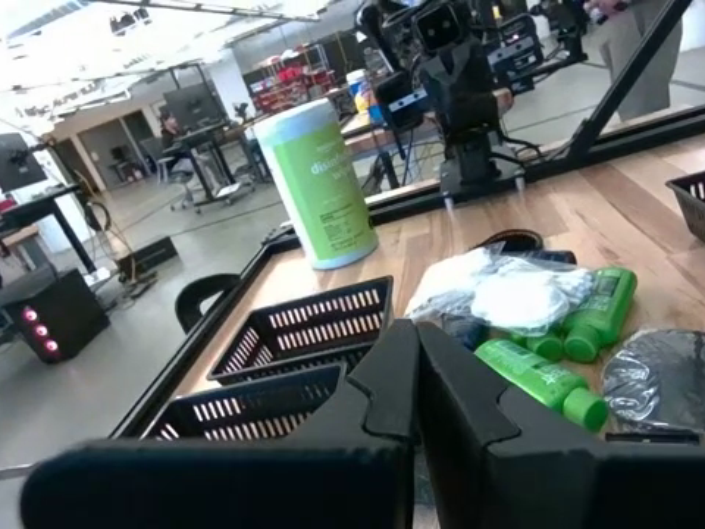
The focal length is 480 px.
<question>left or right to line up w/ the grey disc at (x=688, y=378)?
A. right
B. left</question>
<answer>A</answer>
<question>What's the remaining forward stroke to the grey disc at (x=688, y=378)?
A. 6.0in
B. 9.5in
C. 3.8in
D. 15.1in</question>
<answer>A</answer>
